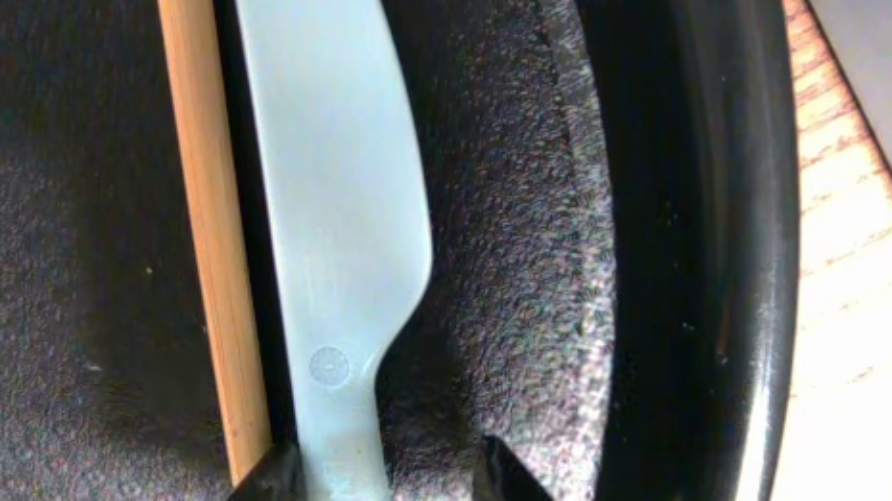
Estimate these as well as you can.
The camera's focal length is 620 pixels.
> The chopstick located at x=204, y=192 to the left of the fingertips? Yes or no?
Yes.
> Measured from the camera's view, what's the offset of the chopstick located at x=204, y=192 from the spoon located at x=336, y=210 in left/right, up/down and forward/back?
Left: 1.9 centimetres; up: 0.3 centimetres; back: 0.0 centimetres.
